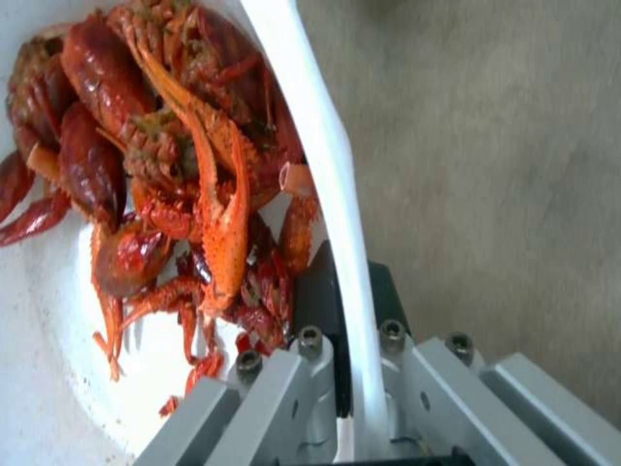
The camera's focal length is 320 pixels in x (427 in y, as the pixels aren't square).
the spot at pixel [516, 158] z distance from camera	661 millimetres.
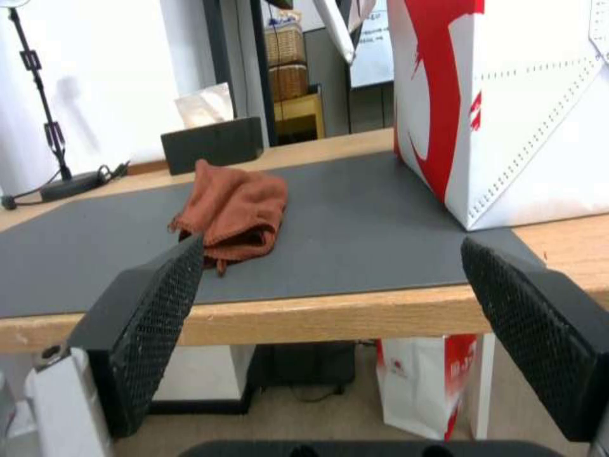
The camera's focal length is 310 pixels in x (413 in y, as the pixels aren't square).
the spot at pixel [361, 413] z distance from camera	1107 millimetres.
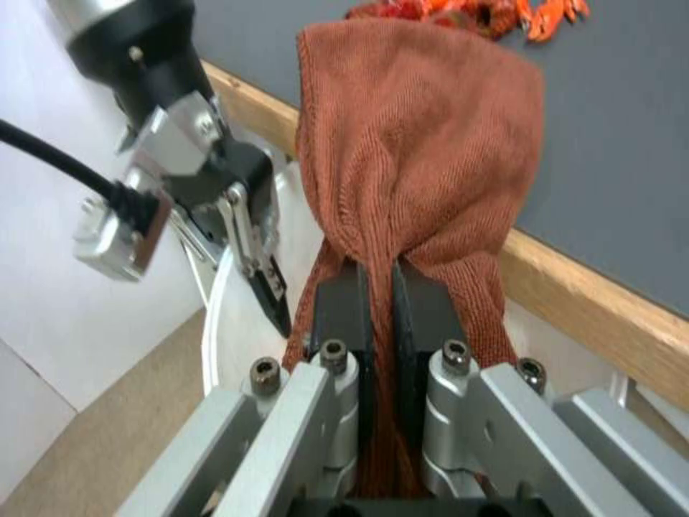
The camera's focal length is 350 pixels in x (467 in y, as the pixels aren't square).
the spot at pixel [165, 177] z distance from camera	198 millimetres.
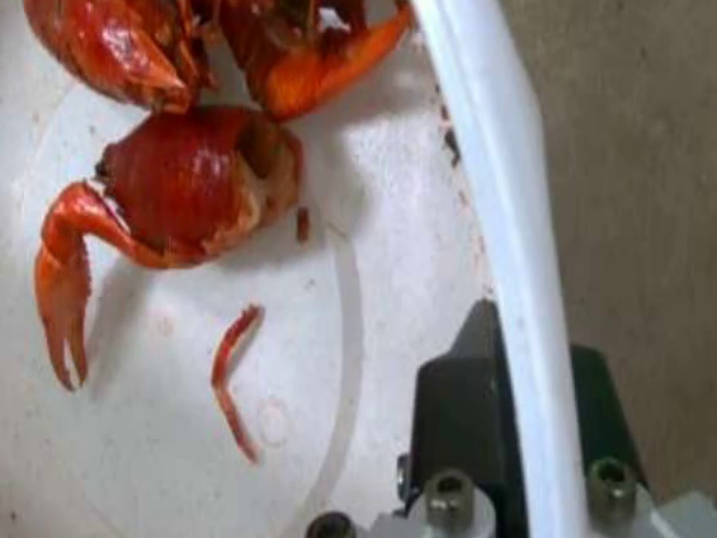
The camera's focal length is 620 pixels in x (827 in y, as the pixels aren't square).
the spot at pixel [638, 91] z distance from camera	665 millimetres.
